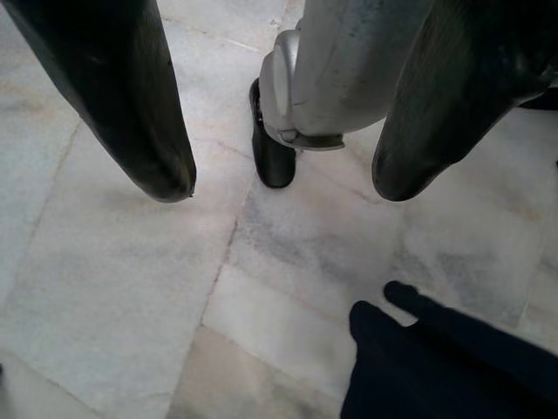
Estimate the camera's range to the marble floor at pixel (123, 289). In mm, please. Close to 571 mm.
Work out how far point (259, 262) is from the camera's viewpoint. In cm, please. It's 58.4 cm away.
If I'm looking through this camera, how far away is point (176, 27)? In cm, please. Estimated at 58.7 cm.
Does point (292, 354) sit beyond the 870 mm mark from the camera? Nope.
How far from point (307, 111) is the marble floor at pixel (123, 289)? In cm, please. approx 46.8 cm
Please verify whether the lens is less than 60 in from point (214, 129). Yep.
